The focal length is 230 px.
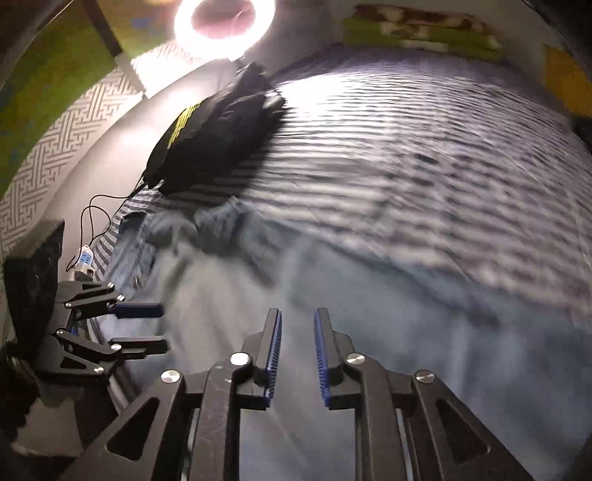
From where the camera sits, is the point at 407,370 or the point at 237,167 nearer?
the point at 407,370

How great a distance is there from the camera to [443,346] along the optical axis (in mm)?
202

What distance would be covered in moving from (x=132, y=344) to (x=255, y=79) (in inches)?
19.08

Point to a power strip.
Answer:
[83,261]

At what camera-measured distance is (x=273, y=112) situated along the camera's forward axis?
422 millimetres

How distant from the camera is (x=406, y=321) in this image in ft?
0.764

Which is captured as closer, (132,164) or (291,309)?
(291,309)

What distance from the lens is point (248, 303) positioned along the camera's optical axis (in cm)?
31.0

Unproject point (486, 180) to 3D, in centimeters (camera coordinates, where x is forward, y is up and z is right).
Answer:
(19.3, 8.4, 22.9)

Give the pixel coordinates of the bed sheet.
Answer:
(407, 147)

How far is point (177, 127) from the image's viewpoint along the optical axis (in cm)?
39.2

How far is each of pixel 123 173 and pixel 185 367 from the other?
635 mm

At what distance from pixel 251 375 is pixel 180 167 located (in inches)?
16.95

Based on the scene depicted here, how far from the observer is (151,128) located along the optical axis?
0.570m

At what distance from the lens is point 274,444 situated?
200 millimetres

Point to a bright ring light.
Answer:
(225, 22)

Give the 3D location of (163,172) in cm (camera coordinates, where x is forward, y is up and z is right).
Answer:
(40.3, 16.2, -27.4)

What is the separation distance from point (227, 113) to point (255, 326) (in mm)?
332

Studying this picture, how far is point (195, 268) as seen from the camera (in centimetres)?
37.2

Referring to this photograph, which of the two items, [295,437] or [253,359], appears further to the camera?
[295,437]
